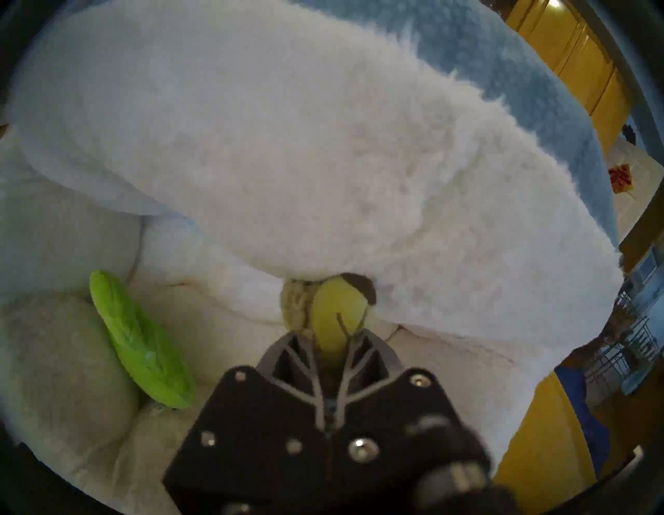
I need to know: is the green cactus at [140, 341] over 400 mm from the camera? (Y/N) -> N.
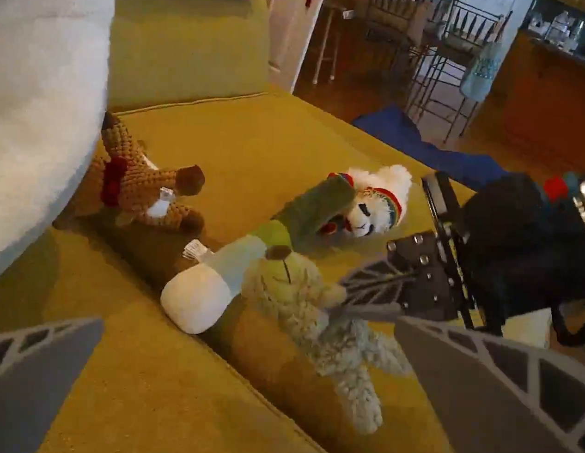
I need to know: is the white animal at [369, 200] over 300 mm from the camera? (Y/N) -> Y.
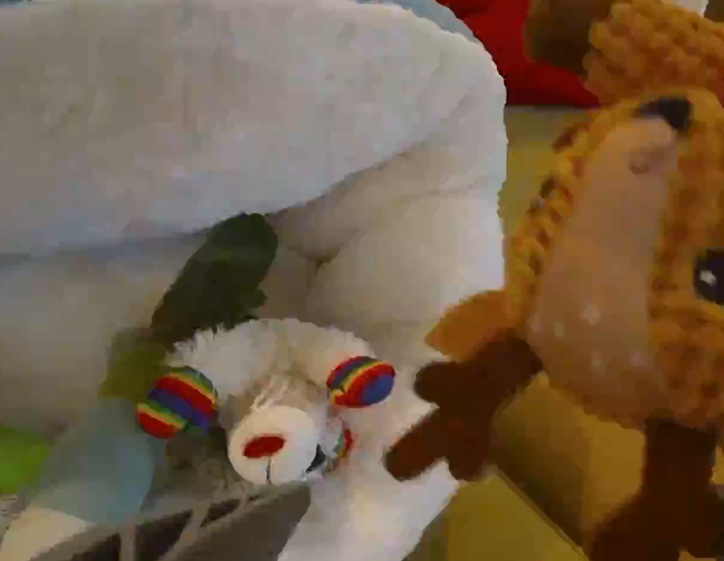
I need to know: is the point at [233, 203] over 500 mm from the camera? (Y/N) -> N.
